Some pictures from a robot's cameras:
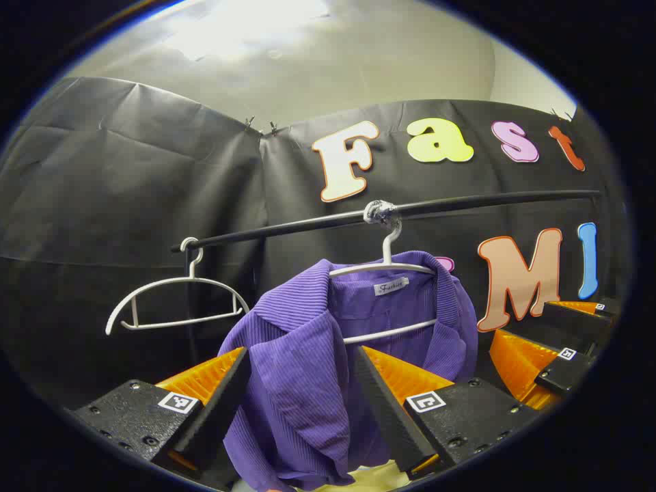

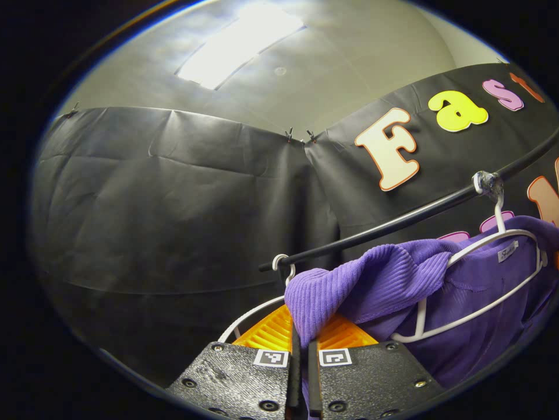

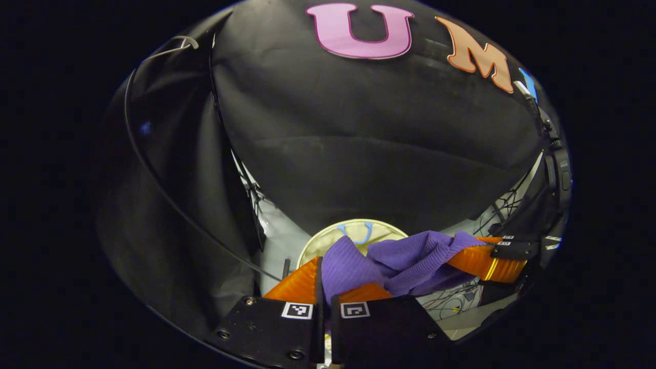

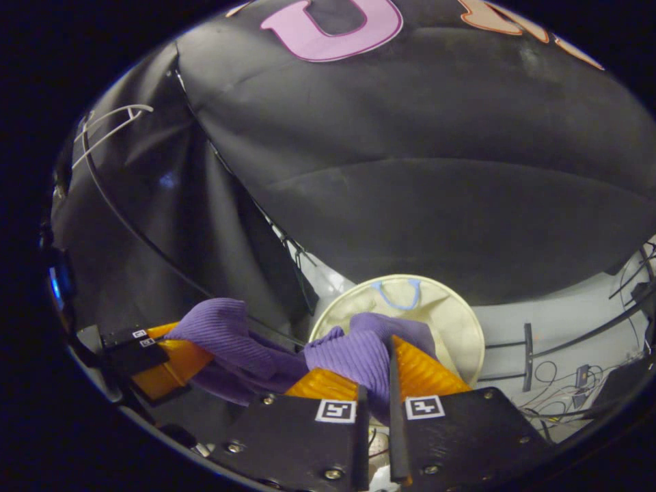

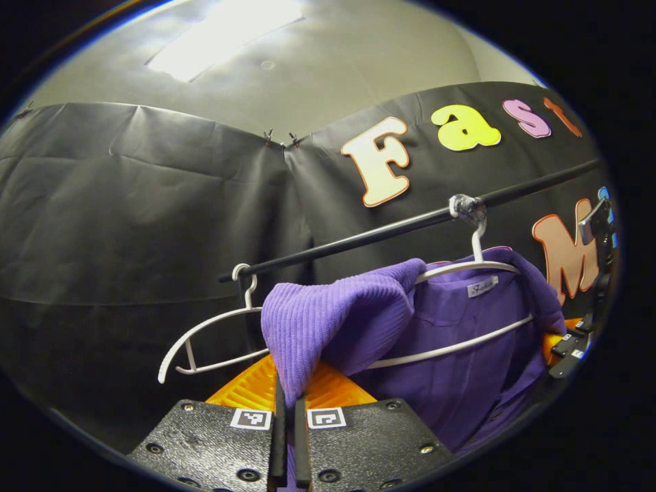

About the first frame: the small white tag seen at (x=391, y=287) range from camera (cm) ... 26.1
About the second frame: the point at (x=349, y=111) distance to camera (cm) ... 82.6
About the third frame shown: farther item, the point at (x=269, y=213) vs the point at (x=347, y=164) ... point at (x=269, y=213)
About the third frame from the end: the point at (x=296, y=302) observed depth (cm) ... 7.4
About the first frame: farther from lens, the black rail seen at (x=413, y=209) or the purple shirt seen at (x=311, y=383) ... black rail
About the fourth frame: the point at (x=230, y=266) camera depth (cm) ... 58.0
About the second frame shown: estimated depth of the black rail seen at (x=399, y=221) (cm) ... 19.8
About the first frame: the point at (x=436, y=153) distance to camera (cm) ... 59.2
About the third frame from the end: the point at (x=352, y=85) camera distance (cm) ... 38.7
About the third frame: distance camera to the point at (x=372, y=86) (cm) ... 38.6
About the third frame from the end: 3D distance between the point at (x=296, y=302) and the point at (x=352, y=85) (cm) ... 52.8
